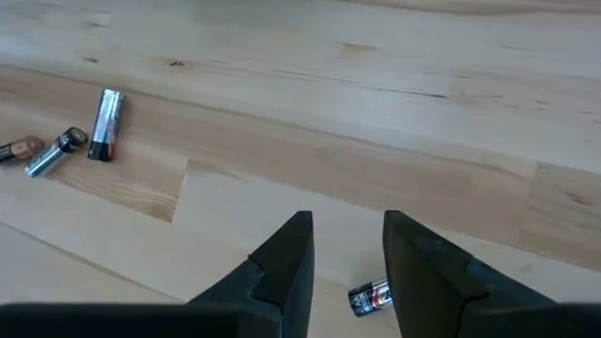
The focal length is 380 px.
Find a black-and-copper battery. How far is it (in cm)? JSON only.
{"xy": [113, 98], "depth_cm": 25.6}
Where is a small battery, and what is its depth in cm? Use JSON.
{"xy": [74, 137], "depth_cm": 26.3}
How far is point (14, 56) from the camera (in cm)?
30.5
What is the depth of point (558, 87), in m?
0.181
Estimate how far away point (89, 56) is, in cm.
27.9
